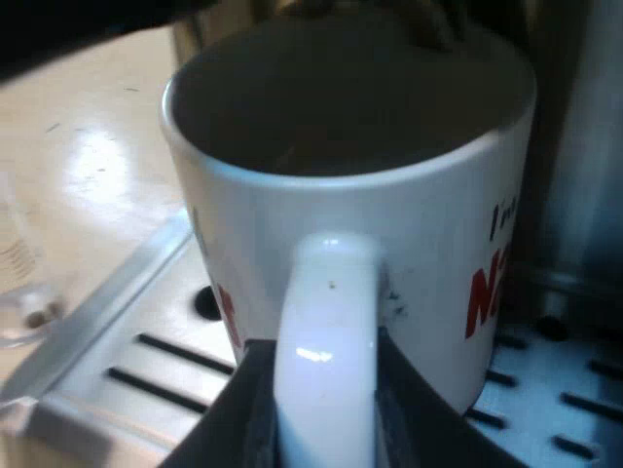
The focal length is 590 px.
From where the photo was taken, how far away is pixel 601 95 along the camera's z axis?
16.2 cm

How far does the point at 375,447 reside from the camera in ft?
0.28

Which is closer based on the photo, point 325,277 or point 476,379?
point 325,277

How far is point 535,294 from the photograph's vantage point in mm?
208

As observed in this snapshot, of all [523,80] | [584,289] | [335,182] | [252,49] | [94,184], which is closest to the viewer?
[335,182]

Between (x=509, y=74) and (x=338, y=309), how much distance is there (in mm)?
79

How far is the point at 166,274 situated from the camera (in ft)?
0.74

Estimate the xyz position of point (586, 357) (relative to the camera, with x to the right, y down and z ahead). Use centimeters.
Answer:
(8.5, 3.6, 19.1)

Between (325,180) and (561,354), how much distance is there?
0.403 ft

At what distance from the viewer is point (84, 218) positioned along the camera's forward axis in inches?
13.53

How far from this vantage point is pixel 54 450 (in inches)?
7.08

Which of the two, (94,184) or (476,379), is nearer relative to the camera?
(476,379)

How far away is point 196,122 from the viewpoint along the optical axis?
147 millimetres

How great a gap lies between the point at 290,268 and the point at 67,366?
0.11 meters

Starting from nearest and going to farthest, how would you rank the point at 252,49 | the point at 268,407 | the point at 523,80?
the point at 268,407 < the point at 523,80 < the point at 252,49

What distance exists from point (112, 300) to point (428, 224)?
0.478 ft

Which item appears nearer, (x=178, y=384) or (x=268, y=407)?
(x=268, y=407)

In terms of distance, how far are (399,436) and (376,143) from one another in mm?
117

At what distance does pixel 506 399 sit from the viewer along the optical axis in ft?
0.59

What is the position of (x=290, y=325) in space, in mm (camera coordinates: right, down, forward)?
(-5, 13, 95)

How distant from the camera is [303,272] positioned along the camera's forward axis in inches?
4.18

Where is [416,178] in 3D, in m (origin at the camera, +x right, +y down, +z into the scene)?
(0.017, -0.012, 0.108)

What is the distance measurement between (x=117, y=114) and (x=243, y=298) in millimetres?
342
